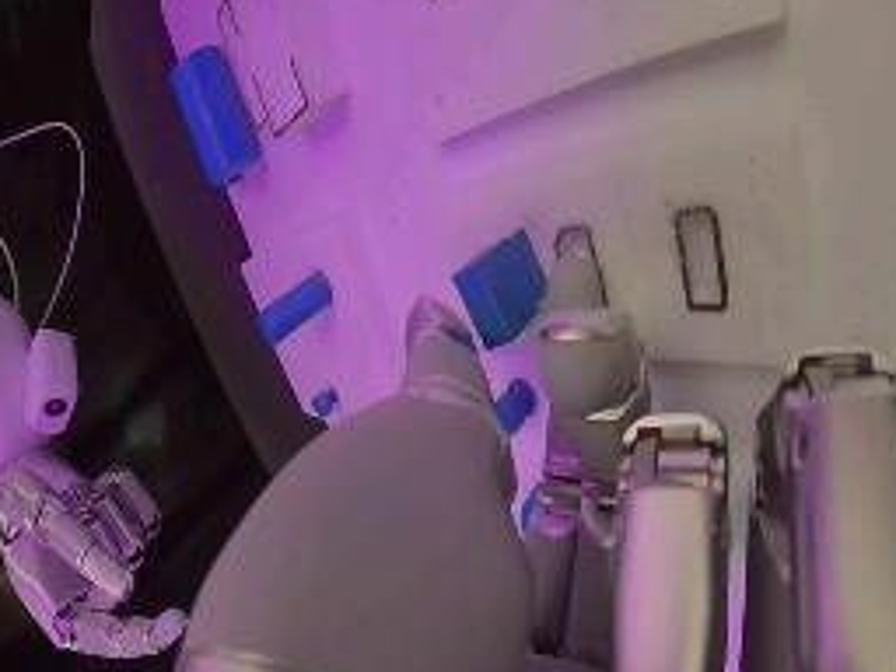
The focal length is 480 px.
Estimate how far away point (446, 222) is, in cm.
17.7
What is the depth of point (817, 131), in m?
0.086
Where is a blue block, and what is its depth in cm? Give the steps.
Pixel: (204, 85)
Opposite edges: (191, 53), (239, 177)
Size in pixels = sqrt((239 - 191)**2 + (177 - 53)**2) = 133 px
Real size ~ 6.3 cm
Depth = focal length * real size / size in pixels = 480 * 6.3 / 133 = 22.7 cm
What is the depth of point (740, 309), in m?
0.115
